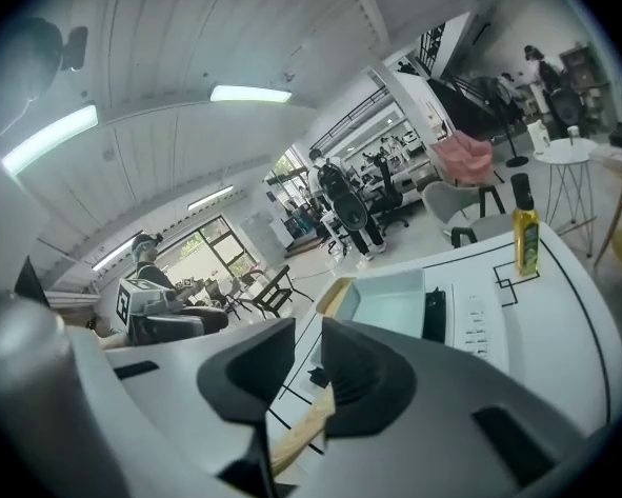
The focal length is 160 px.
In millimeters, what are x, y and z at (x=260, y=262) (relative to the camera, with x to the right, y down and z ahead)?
(-1601, 443, 4898)

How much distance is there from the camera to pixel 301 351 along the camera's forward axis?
18.12 inches

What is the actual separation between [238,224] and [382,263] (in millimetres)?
4109

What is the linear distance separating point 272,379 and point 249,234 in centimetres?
494.0

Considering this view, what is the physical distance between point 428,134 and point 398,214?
1464 millimetres

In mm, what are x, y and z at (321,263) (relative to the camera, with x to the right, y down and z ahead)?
(205, 289, 3084)

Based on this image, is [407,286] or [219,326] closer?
[219,326]

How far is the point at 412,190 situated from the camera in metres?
2.628

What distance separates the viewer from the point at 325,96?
7.876 feet

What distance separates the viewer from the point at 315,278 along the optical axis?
107.33 inches

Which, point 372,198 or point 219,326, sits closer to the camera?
point 219,326

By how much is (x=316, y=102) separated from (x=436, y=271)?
12.434 feet

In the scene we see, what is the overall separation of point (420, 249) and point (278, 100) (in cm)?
258.9

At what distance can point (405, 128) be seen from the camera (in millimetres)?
5246

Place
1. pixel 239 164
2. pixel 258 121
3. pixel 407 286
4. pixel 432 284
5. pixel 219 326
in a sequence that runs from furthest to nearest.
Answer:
pixel 239 164, pixel 258 121, pixel 432 284, pixel 407 286, pixel 219 326

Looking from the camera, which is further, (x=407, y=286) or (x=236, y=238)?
(x=236, y=238)

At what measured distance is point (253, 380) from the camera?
0.228ft

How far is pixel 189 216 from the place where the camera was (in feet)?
12.350

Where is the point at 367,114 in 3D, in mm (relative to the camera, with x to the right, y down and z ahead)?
(990, -2292, 2114)

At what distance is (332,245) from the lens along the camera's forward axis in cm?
333.8

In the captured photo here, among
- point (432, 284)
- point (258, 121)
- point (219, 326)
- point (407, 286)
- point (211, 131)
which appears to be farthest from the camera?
point (258, 121)

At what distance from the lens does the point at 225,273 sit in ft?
14.754

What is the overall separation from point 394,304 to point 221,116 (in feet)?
8.956
